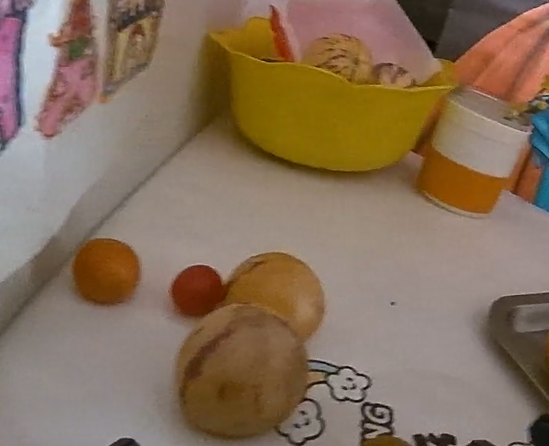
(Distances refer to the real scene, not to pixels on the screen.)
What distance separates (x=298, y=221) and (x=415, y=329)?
0.12 m

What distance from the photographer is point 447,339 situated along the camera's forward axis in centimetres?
26.9

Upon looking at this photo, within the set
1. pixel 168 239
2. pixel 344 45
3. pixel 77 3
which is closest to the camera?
pixel 77 3

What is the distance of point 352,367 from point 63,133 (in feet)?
0.55

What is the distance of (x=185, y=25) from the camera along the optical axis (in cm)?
34.9

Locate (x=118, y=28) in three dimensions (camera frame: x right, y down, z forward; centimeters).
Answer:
(-7.4, -9.5, 22.5)

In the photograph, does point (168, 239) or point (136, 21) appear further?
point (168, 239)

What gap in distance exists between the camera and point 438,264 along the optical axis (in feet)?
1.14

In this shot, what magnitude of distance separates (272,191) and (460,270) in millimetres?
149

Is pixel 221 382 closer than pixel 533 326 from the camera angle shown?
Yes

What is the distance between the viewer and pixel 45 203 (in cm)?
19.4

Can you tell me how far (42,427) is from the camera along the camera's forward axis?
0.16 meters

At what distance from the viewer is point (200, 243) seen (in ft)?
0.98

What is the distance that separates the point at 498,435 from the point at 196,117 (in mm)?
350

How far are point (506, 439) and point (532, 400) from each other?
41 mm

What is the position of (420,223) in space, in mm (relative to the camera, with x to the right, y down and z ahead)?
(117, -1, 402)

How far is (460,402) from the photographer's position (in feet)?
0.74

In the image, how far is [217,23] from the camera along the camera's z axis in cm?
43.0

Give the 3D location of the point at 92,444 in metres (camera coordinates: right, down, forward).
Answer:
(-0.066, 0.076, 0.162)

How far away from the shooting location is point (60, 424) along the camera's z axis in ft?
0.54

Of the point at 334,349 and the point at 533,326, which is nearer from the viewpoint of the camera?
the point at 334,349

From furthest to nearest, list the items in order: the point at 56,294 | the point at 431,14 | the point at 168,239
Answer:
the point at 431,14 → the point at 168,239 → the point at 56,294

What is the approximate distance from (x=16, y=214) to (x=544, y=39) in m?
0.77
